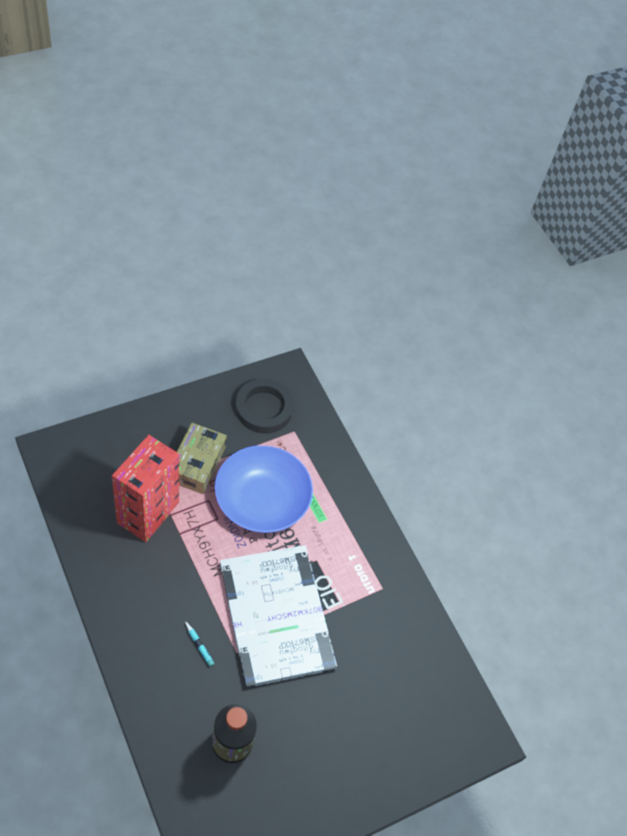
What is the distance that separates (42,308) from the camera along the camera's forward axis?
9.201ft

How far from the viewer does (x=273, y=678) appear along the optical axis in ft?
5.44

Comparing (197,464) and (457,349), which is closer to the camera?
(197,464)

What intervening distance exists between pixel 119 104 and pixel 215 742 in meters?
2.33

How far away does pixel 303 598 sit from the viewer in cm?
173.9

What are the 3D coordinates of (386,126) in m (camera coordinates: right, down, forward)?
(0.242, -0.965, 3.359)

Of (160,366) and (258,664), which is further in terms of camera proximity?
(160,366)

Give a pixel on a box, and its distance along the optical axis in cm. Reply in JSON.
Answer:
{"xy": [199, 456], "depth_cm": 183.2}

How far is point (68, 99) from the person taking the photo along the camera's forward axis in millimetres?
3256

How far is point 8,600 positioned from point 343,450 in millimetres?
943

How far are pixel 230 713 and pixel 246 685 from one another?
0.523 ft

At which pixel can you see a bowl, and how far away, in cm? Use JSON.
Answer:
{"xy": [264, 488], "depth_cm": 185.9}

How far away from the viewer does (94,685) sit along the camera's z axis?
2268mm

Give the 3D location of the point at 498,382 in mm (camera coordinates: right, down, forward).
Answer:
(518, -100, 2848)

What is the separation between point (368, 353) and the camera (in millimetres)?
2850

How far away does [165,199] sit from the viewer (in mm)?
3072

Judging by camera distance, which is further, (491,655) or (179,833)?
(491,655)

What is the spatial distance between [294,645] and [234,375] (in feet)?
1.85

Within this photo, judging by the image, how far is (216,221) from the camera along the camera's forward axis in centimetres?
304.8
